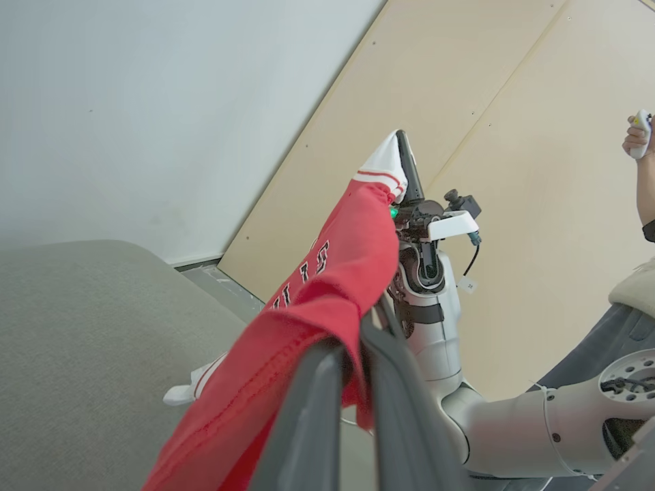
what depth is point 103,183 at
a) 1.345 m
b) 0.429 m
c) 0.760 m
c
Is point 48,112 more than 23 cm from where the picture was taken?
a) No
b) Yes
b
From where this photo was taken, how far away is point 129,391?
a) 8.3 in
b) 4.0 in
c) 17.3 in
c
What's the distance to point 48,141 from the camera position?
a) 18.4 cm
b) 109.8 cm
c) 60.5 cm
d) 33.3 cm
c
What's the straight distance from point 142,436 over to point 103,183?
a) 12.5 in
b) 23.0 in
b
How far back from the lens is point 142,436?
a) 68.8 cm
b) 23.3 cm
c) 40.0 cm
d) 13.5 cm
c
